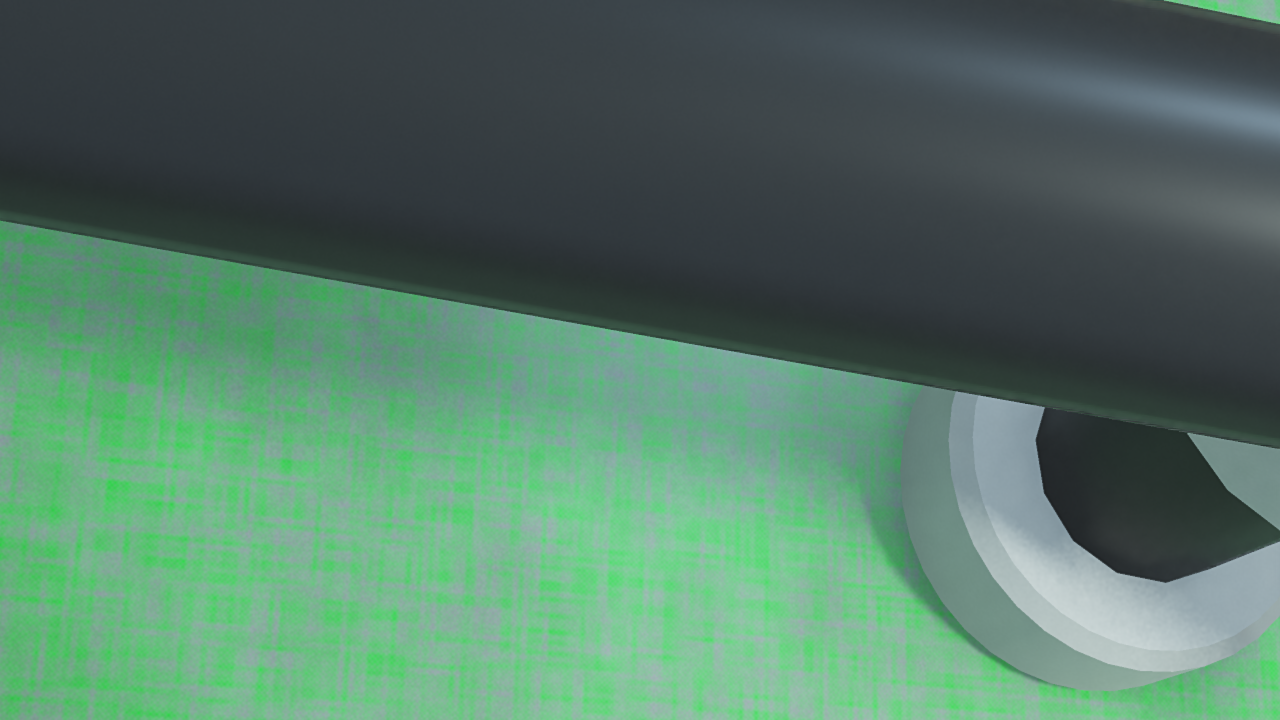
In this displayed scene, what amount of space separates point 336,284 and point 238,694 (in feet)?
0.31

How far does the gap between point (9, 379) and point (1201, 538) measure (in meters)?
0.25

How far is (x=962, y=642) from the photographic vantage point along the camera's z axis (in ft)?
1.61

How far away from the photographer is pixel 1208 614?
0.47 metres

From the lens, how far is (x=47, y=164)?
243 millimetres

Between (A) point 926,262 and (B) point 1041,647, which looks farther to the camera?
(B) point 1041,647

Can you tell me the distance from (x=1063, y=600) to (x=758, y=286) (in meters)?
0.23

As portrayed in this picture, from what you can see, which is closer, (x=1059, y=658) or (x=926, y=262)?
(x=926, y=262)

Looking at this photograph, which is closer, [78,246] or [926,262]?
[926,262]

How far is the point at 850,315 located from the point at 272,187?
0.233 feet

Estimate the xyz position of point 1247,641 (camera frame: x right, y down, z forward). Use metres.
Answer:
(0.138, 0.064, 0.478)

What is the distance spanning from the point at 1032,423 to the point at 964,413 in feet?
0.05

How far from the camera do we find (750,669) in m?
0.47

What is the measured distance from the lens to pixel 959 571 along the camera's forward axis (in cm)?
47.6

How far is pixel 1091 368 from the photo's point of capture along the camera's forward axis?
0.859 ft

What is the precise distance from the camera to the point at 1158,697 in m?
0.50

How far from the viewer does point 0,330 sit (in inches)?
17.65

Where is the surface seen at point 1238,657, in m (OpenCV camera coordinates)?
(0.146, 0.072, 0.512)

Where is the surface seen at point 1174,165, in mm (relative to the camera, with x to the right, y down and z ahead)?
(64, -23, 250)

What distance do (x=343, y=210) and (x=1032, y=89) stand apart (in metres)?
0.08

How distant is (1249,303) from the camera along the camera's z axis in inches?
10.02
